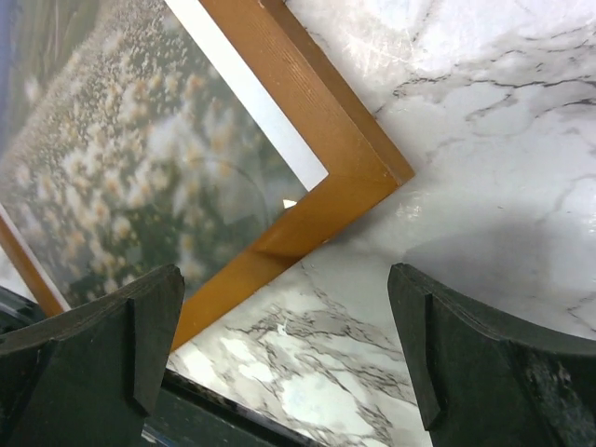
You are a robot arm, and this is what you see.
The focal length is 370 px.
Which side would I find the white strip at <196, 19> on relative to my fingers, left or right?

From what I can see, left.

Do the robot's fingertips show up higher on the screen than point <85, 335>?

Yes.

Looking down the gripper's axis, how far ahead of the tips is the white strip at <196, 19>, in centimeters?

Around 8.6 cm forward.

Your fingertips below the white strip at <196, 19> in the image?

Yes.

